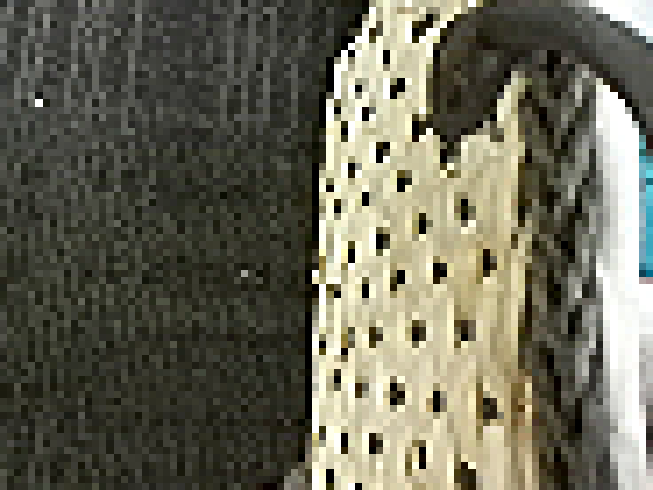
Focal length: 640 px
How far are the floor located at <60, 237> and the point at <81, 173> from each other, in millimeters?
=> Approximately 27 millimeters.
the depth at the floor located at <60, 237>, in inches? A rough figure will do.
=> Estimated at 10 inches.
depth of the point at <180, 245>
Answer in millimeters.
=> Depth: 266 millimeters.
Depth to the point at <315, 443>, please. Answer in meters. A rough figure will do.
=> About 0.25 meters.
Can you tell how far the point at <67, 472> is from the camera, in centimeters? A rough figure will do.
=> 24 centimeters or so.
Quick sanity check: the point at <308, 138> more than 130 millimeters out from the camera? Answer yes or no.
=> Yes.
